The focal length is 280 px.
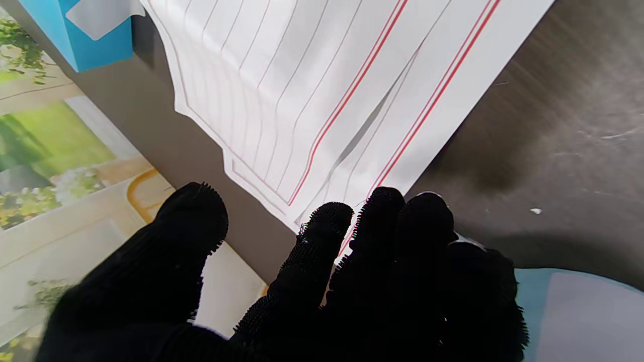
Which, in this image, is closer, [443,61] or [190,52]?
[443,61]

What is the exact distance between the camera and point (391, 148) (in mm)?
159

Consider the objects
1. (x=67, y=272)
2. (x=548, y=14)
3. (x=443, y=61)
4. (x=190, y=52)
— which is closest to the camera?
(x=548, y=14)

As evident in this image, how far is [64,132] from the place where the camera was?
17.46 inches

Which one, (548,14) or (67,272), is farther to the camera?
(67,272)

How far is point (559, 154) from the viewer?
0.11m

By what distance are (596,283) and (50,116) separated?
2.221ft

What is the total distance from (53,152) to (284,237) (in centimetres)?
40.0

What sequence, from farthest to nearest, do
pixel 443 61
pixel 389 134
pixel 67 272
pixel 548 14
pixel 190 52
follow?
pixel 67 272 → pixel 190 52 → pixel 389 134 → pixel 443 61 → pixel 548 14

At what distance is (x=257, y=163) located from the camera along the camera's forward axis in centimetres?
25.8

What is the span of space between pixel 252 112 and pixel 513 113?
0.556 feet

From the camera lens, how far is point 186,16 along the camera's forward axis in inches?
7.79

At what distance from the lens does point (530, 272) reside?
0.476 ft

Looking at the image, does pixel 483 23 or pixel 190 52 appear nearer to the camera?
pixel 483 23

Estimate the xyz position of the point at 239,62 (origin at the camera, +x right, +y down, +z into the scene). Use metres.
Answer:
(-0.053, -0.091, 0.193)

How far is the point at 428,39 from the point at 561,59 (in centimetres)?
4.7

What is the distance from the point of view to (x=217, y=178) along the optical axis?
13.31 inches

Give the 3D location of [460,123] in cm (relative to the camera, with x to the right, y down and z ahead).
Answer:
(6.8, -3.2, 12.8)

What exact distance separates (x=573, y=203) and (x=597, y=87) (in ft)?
0.16

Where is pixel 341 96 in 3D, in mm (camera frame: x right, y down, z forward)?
(16, -55, 159)

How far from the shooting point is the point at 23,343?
301 millimetres

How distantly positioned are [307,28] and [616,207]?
16.2 centimetres

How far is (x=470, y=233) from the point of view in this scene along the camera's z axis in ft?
0.52
